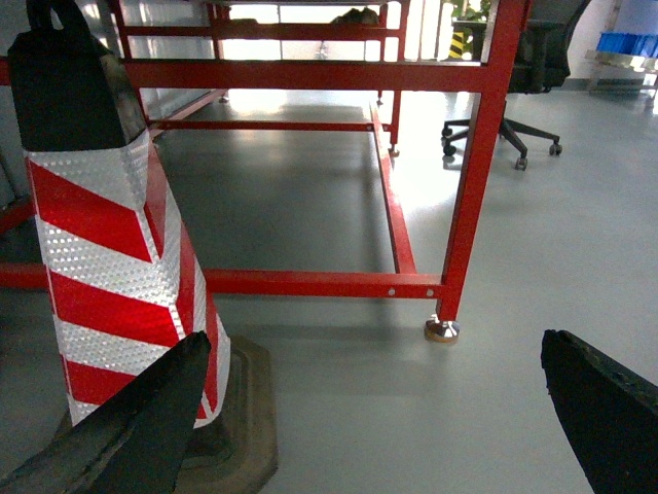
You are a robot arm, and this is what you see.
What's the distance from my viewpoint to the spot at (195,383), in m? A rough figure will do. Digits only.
0.09
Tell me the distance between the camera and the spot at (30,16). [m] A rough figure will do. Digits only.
0.42
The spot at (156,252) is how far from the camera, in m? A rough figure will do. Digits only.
0.50
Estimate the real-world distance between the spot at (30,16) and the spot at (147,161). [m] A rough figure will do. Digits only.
0.17
